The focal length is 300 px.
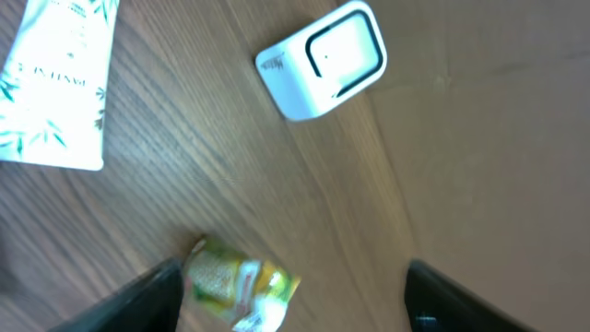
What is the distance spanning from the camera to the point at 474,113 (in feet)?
1.21

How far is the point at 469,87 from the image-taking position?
0.36 meters

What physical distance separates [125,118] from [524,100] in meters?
0.41

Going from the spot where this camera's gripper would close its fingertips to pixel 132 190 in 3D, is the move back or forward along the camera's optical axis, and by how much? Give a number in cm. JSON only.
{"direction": "forward", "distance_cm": 17.8}

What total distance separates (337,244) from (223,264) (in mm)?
232

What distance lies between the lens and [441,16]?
33.5cm

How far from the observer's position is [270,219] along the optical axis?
0.36 m

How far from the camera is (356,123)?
444 millimetres

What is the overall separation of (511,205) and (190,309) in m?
0.42

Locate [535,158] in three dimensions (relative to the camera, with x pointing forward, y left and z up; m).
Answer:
(0.348, -0.285, 0.008)

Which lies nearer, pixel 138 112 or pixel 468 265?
pixel 138 112

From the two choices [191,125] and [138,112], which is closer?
[138,112]

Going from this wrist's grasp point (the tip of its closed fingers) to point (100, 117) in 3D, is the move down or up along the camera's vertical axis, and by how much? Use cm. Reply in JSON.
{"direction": "up", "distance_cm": 7.3}

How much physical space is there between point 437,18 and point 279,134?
22.5 centimetres

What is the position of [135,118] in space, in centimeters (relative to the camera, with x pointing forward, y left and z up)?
(27.1, 14.3, 4.2)

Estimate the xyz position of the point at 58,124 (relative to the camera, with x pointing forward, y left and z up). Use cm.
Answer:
(22.2, 17.5, 3.0)

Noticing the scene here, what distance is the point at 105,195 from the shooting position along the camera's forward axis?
0.26 metres

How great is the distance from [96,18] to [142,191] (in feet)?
0.48

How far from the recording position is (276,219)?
369mm

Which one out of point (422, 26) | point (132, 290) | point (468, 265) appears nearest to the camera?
point (132, 290)

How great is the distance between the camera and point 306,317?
0.41m

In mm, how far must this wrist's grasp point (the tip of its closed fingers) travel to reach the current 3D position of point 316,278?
345

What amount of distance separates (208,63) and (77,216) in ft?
0.61

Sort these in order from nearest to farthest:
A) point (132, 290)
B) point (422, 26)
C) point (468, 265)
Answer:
1. point (132, 290)
2. point (422, 26)
3. point (468, 265)

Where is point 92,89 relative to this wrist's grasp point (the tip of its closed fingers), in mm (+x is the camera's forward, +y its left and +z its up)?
(136, 155, 93)

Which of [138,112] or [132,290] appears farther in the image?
[138,112]

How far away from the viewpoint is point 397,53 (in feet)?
1.30
